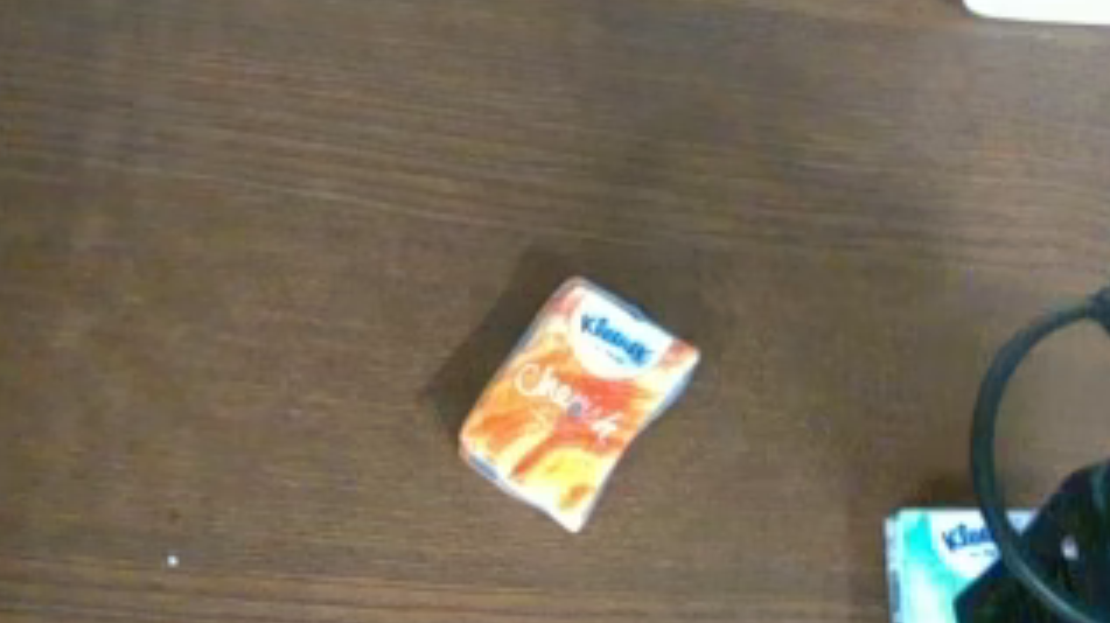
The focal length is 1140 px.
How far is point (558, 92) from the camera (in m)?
0.448
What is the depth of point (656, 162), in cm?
44.3
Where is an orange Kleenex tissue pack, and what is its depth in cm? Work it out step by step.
Position in the image: (597, 369)
Edge pixels: (509, 493), (637, 313)
Size in the image = sqrt((637 - 509)^2 + (493 - 313)^2) = 221 px
Real size ≈ 7.9 cm
Distance from the camera = focal length * real size / size in the image = 1140 * 7.9 / 221 = 40.8 cm
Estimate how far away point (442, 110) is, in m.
0.445
